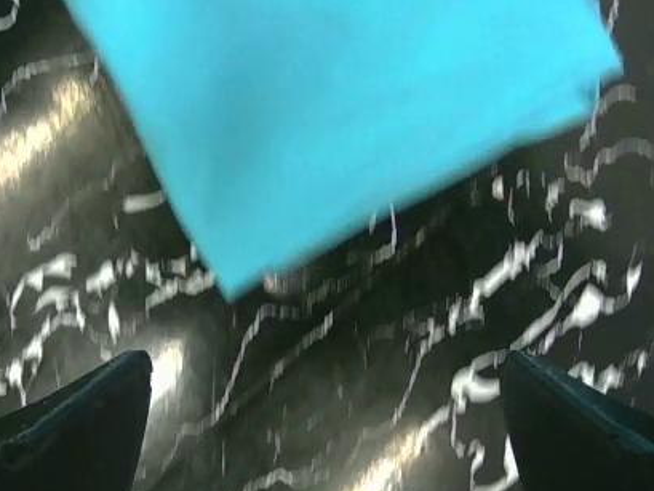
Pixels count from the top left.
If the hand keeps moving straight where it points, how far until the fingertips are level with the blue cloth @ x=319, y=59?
0.172 metres

